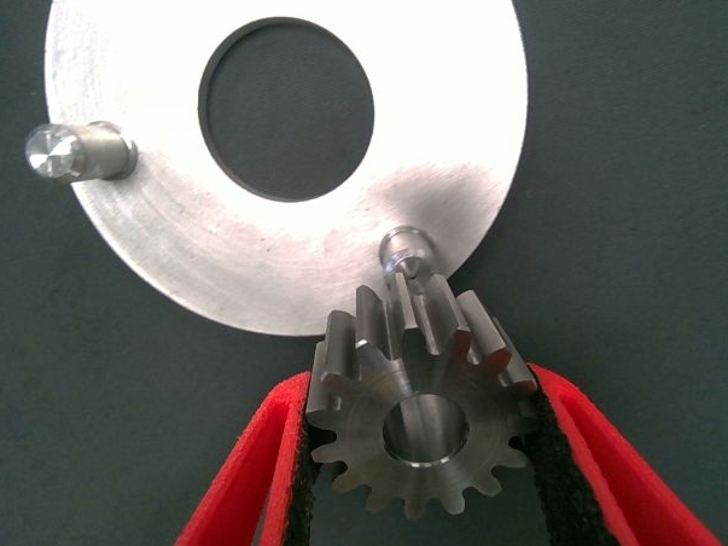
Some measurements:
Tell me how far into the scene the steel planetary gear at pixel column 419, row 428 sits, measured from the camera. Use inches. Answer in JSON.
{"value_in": 3.4}
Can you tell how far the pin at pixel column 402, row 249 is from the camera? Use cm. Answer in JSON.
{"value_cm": 12.6}
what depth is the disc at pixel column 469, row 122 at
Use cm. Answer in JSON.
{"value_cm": 13.0}
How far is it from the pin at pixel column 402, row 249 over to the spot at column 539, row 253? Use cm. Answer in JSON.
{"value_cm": 4.9}
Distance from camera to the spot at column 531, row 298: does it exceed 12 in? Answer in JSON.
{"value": false}
